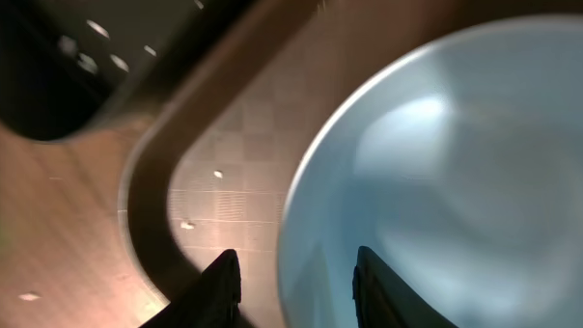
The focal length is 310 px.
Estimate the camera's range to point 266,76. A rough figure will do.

12 cm.

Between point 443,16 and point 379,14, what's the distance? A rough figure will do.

2 cm.

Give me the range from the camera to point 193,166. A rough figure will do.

13 cm.

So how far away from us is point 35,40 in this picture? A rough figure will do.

13 cm.

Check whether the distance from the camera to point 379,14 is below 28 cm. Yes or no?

Yes.

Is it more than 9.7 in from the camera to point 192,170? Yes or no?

No.

